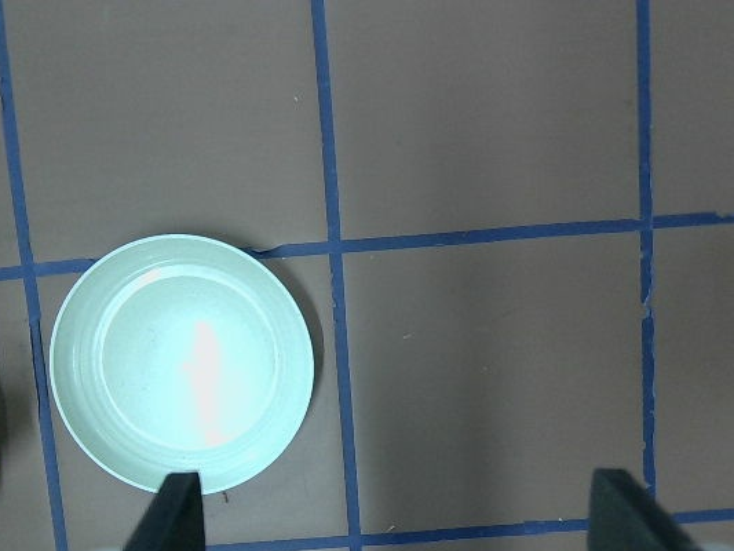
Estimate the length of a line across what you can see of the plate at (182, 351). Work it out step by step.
Physical span: about 19.7 cm
Opposite edges: (49, 359), (312, 366)
Apparent span = sqrt((312 - 49)^2 + (366 - 359)^2) = 263 px
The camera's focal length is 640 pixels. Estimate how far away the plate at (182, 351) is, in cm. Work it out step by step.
Depth = focal length * physical span / apparent span = 640 * 19.7 / 263 = 47.9 cm
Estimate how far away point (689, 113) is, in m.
0.483
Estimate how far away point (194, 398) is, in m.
0.502
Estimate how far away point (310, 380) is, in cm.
48.5
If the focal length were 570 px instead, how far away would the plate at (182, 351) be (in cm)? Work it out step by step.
Depth = focal length * physical span / apparent span = 570 * 19.7 / 263 = 42.7 cm
